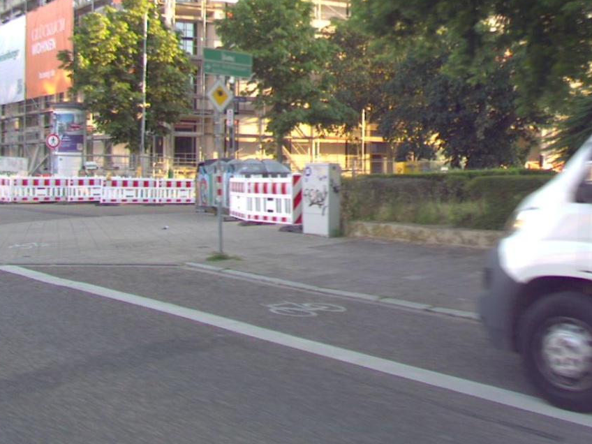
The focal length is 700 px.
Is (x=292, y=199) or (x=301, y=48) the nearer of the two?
(x=292, y=199)

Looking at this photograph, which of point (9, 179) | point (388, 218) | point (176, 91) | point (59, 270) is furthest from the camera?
point (9, 179)

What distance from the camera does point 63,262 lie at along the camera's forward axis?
1108 cm

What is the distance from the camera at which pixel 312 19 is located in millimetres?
25491

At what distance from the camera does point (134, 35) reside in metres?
33.2

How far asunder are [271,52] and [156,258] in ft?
43.2

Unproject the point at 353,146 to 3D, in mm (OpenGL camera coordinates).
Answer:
(3207, 4007, -38107)

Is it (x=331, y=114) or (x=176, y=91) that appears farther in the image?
(x=176, y=91)

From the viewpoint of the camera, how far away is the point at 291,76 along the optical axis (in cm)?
2487

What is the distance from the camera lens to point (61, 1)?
1848 inches

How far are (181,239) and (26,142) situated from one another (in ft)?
155

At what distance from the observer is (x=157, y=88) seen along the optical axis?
32.7 meters

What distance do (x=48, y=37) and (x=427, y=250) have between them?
142 ft

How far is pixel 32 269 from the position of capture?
10606 mm

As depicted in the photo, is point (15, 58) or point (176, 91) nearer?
point (176, 91)

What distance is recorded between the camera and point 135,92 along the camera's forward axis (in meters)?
33.2

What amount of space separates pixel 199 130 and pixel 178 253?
29.9 metres

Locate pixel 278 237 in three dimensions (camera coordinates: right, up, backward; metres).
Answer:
(-0.29, -0.29, -14.22)

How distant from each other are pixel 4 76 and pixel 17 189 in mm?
29640

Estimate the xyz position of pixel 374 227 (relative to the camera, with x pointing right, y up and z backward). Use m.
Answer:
(1.54, -0.12, -13.46)

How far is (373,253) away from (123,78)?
22.8 m

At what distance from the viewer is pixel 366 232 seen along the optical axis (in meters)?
13.6

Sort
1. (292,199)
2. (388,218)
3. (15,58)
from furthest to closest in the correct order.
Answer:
(15,58) > (292,199) > (388,218)
